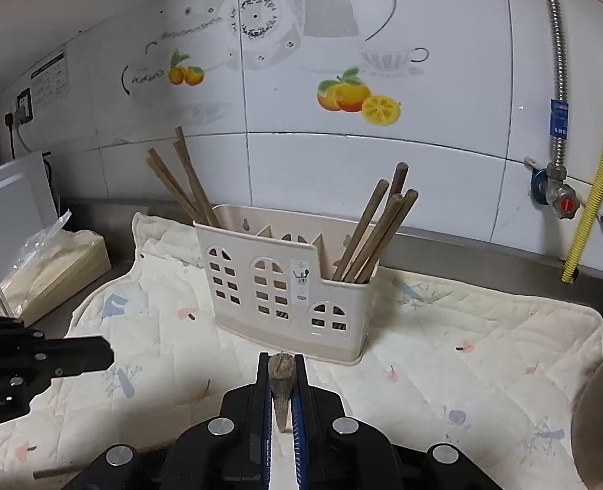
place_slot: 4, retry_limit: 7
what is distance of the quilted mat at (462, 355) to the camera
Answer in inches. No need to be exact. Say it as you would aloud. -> thirteen inches
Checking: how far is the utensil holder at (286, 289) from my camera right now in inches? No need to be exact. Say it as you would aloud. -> thirteen inches
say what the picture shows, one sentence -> A black gripper holds a brown stick over a quilted mat, in front of a pale plastic holder with more sticks in it and a white tiled wall behind.
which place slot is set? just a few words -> slot 4
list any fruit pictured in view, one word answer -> oranges
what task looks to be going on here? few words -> sorting sticks into a holder
